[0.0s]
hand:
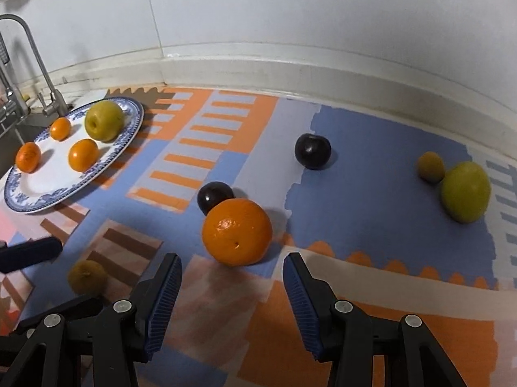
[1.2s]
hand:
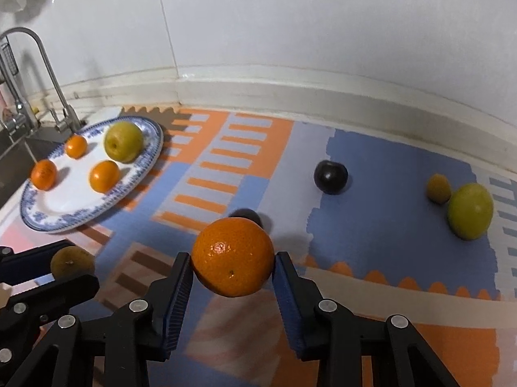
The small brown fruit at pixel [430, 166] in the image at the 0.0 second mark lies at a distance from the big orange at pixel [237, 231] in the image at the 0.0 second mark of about 176 mm.
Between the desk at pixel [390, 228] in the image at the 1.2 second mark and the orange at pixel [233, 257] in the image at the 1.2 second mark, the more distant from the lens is the desk.
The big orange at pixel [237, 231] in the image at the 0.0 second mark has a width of 40 mm.
